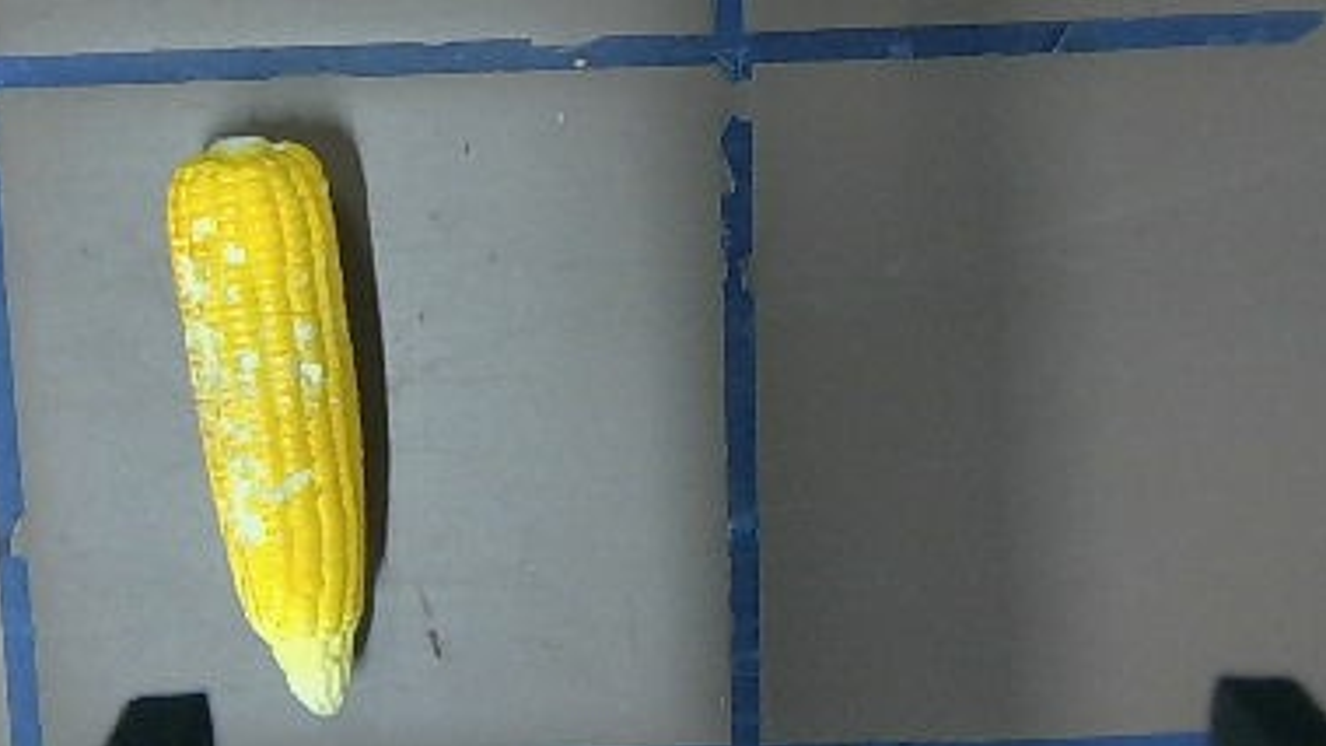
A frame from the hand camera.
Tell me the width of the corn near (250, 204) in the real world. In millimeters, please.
47 mm
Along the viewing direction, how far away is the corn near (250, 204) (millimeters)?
474 mm
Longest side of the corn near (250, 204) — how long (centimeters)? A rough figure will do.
18 cm
